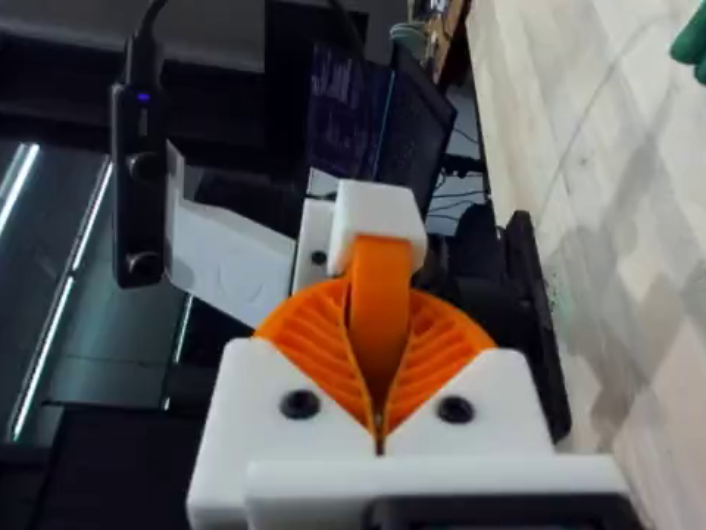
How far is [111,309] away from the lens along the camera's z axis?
3100 millimetres

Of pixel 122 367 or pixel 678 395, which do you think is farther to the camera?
pixel 122 367

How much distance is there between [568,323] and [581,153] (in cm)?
12.4

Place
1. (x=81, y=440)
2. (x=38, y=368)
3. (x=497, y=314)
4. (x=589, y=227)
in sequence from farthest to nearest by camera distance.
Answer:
(x=38, y=368) > (x=81, y=440) > (x=497, y=314) > (x=589, y=227)

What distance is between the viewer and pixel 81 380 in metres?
2.902

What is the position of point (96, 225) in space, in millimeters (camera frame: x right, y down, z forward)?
(-1532, -234, 3252)

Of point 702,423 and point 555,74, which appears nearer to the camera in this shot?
point 702,423

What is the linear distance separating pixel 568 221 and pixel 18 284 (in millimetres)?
3125

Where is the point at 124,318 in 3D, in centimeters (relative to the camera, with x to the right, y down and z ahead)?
(-130.0, 30.6, 310.2)

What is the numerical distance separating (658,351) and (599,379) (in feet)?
0.194

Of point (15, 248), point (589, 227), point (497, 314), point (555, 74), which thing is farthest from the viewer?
point (15, 248)

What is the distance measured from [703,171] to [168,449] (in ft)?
5.813

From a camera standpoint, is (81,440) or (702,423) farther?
(81,440)

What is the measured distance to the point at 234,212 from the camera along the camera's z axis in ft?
1.058

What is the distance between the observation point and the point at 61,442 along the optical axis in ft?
5.510

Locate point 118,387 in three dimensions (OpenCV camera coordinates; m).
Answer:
(-1.259, 0.661, 2.935)

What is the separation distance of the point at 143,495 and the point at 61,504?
224mm

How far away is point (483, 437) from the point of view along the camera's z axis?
0.121 m

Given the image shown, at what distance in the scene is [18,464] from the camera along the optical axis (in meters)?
2.209

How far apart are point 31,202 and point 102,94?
72.4 cm

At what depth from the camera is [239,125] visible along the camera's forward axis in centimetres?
311.2

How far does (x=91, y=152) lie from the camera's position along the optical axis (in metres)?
3.128

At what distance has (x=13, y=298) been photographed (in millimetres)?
2830
